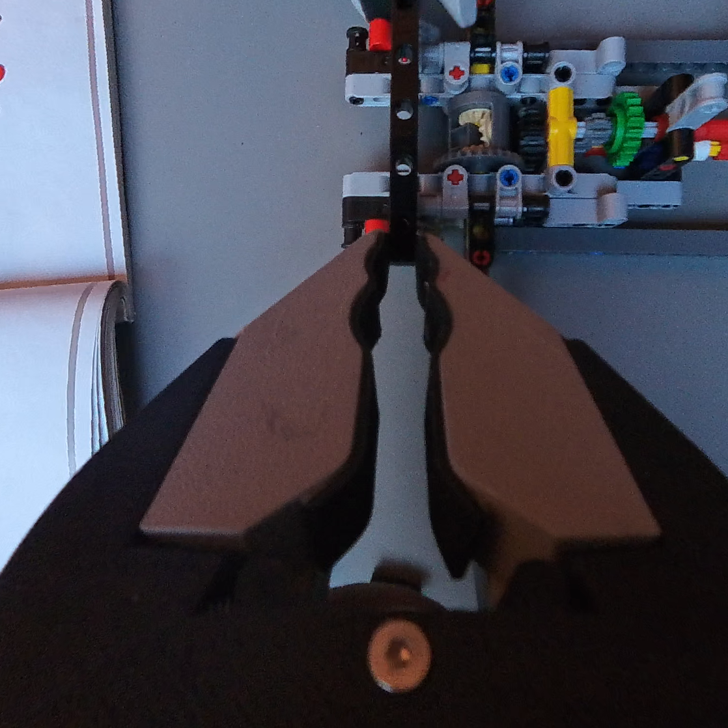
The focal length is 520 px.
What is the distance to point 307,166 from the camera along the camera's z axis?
0.178 meters

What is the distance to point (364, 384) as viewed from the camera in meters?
0.090

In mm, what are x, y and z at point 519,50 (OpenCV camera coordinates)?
(48, -95, 144)

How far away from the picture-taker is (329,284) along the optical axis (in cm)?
10.9

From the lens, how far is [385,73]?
0.507 ft

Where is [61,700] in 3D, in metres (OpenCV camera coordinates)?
(-0.027, 0.029, 0.054)

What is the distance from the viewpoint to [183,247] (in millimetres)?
182

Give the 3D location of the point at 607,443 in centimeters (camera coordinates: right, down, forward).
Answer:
(3.6, 1.1, 7.6)

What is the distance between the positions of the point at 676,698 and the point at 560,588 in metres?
0.014

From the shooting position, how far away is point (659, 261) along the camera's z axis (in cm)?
16.7

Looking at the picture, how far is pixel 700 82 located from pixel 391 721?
15.9cm

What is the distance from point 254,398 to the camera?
8.6 cm

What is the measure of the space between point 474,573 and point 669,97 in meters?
0.157

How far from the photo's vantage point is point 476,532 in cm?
7.4

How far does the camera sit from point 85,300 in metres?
0.168
